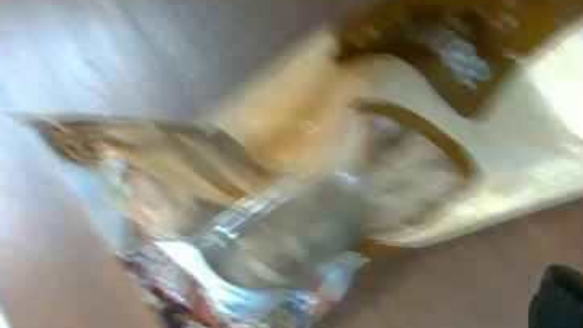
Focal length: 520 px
In camera coordinates, pixel 176,254 has a depth of 21 centimeters.
The range from the camera to pixel 63,182 is 28 centimeters.
Pixel 339,116 appears at a camera distance of 16 centimeters.
Along the optical axis, pixel 66,195 is offset behind pixel 237,13 by 5 centimeters.
The vector from pixel 339,116 to pixel 66,195 has a length of 18 centimeters.
The distance from pixel 237,13 to pixel 105,159 is 8 centimeters.
From where the picture was taken, pixel 105,159 is about 20 centimeters away.
